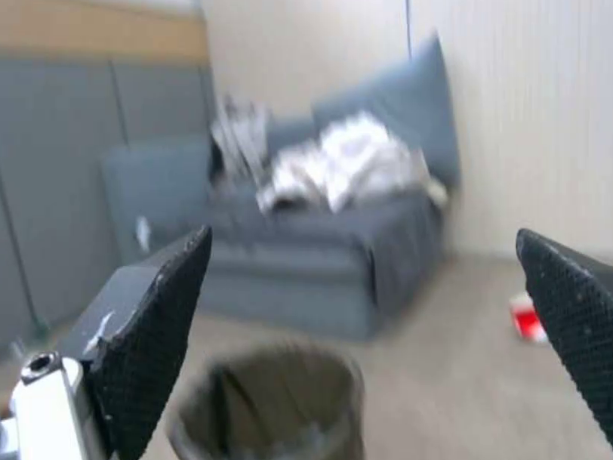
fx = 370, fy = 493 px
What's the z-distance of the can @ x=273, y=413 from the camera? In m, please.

Roughly 0.622 m.

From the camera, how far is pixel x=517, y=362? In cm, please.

92.5 cm from the camera.

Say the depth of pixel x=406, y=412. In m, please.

Approximately 0.852 m.

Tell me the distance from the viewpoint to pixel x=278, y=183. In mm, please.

Close to 1431 mm.

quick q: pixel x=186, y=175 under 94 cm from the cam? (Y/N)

N

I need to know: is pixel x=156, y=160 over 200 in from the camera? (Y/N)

N

